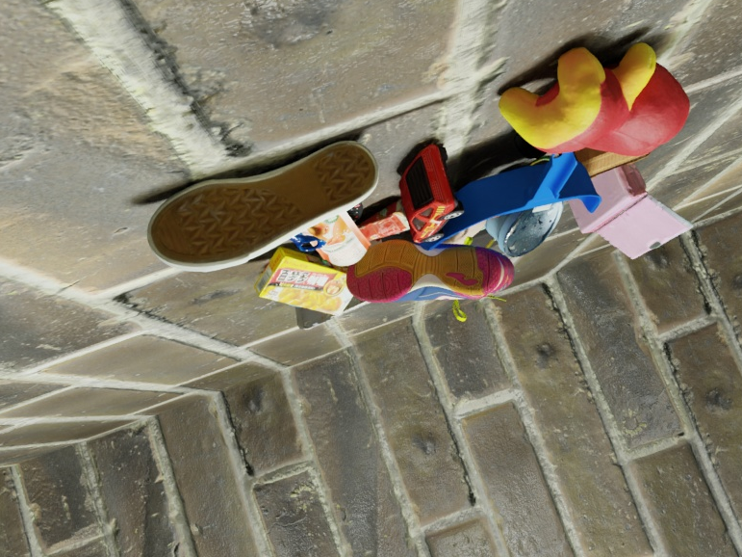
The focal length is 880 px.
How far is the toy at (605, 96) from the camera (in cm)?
92.4
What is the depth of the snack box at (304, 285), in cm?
128.0
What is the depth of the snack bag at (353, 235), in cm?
123.2
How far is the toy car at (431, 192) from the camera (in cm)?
106.1
